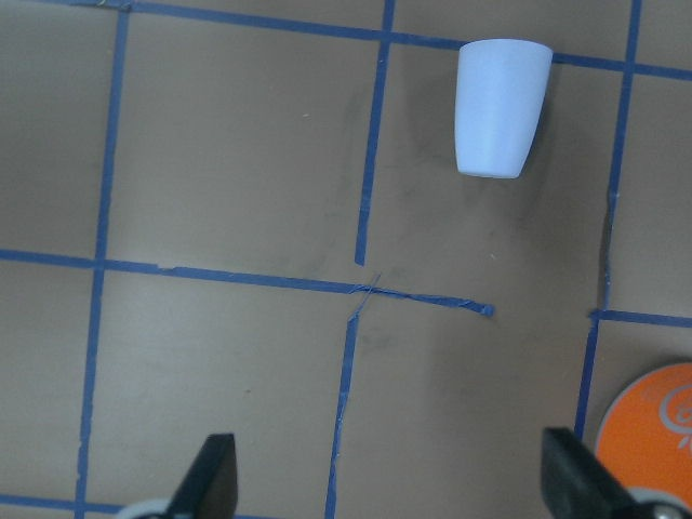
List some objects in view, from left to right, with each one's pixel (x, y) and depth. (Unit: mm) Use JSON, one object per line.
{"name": "light blue cup", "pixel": [502, 83], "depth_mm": 416}
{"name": "orange round plate", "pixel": [644, 439], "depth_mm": 457}

